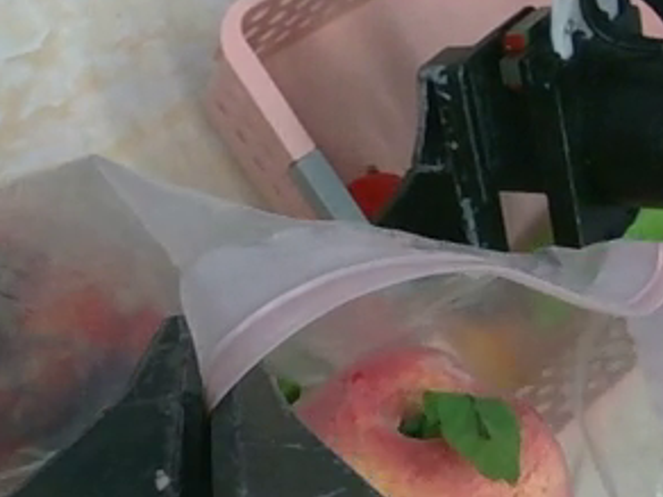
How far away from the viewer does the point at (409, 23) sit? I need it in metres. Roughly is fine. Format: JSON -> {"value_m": 0.50}
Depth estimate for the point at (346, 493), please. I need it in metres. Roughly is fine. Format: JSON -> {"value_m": 0.09}
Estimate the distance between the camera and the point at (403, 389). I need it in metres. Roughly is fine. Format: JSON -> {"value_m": 0.22}
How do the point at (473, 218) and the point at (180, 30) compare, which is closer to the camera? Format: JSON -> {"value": "point at (473, 218)"}
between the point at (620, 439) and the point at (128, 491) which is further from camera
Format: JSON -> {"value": "point at (620, 439)"}
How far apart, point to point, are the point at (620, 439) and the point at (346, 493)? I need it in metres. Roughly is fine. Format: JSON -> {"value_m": 0.16}
